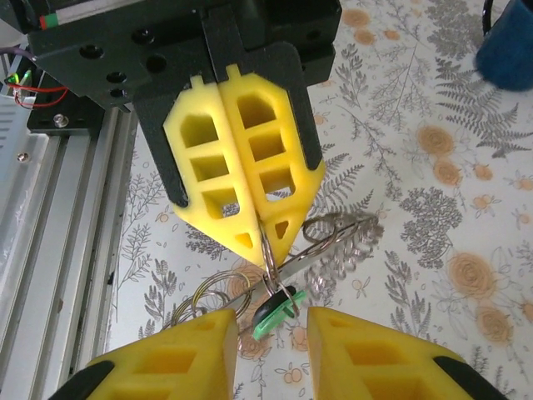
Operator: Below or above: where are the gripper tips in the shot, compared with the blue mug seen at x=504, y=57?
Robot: below
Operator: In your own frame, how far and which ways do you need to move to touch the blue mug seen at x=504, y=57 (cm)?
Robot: right: 27.0; up: 6.3; forward: 32.9
